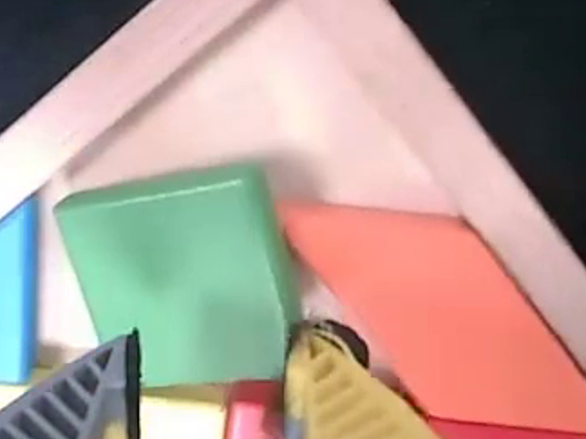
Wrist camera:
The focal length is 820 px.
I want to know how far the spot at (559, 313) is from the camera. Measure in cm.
14.2 cm
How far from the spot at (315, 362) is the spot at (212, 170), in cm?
3.4 cm
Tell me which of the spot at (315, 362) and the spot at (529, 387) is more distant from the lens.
the spot at (529, 387)
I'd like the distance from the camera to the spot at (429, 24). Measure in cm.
12.8 cm
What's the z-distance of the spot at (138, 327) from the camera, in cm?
13.4 cm
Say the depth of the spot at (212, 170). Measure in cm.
13.0 cm
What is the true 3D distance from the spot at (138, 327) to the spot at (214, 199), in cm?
2.6 cm
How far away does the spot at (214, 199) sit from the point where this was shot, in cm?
12.7 cm
